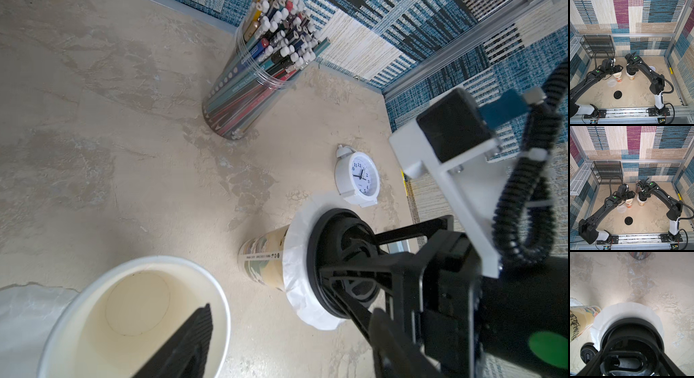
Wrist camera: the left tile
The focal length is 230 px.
(1) Still short of the black lid at <328, 241> after the jaws advance 160 millimeters straight ahead?
1. No 2. Yes
Solution: 1.
(2) Exercise: find the lateral displacement from the fingertips to the beige-brown milk tea cup at <264, 257>.
1. left by 31 millimeters 2. right by 31 millimeters
Solution: 1.
(3) Give me the in-plane correction for aiming the gripper at the red-orange cup at <132, 329>.
1. right by 173 millimeters / down by 148 millimeters 2. left by 173 millimeters / up by 148 millimeters 3. right by 173 millimeters / up by 148 millimeters 4. left by 173 millimeters / down by 148 millimeters
Solution: 4.
(4) From the tips of the fingers, how far is it to the leak-proof paper at <295, 249>?
1. 101 millimeters 2. 13 millimeters 3. 51 millimeters 4. 26 millimeters
Solution: 1.
